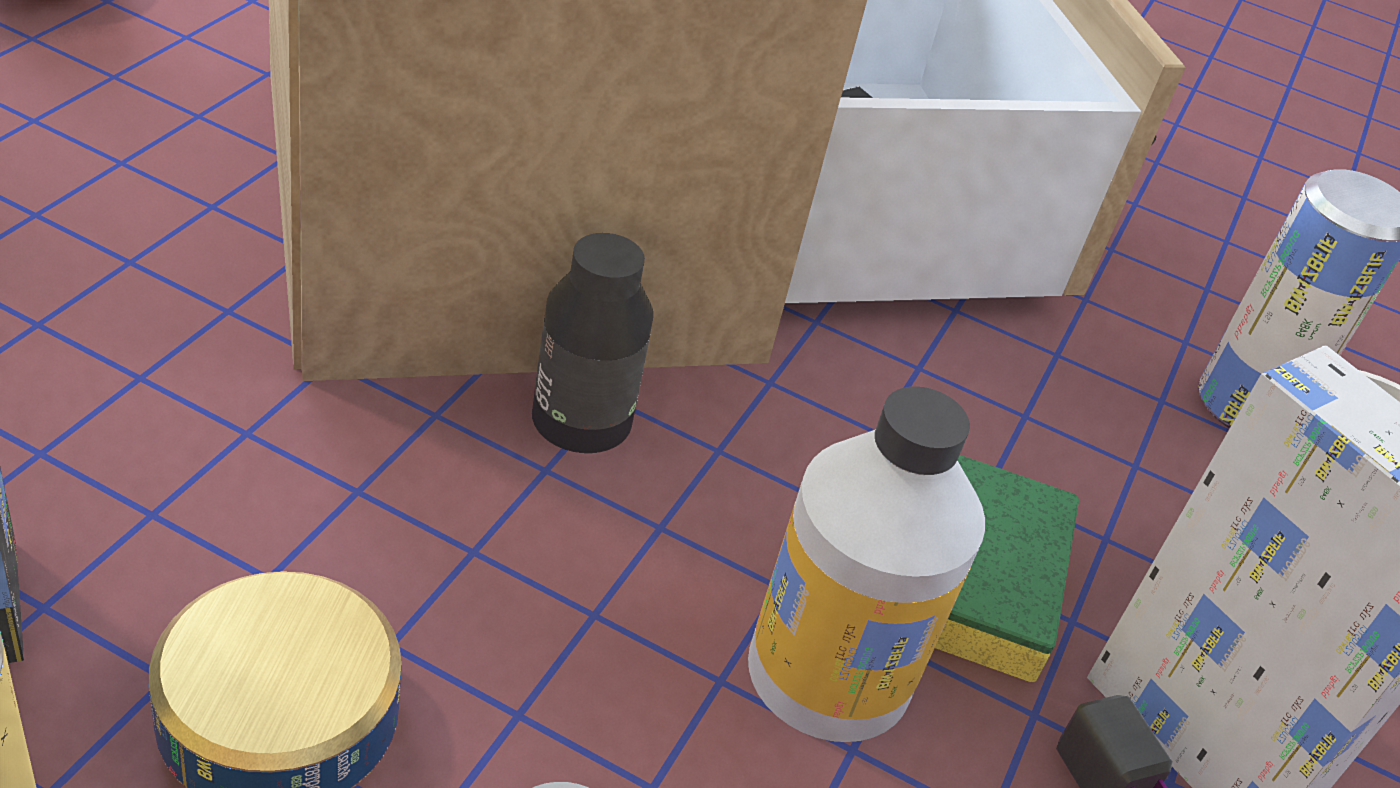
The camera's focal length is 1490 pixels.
depth of the bottle seen at (868, 571) (centimeters): 51
the sponge seen at (1013, 574) depth (centimeters): 62
the can seen at (1308, 284) to the bottle seen at (868, 571) straight line (centimeters): 31
depth of point (705, 143) (centimeters): 63
the can seen at (1308, 284) camera range (centimeters): 69
point (1171, 548) camera depth (centimeters): 56
3D dist point (1238, 669) to the sponge seen at (1013, 574) (centimeters): 10
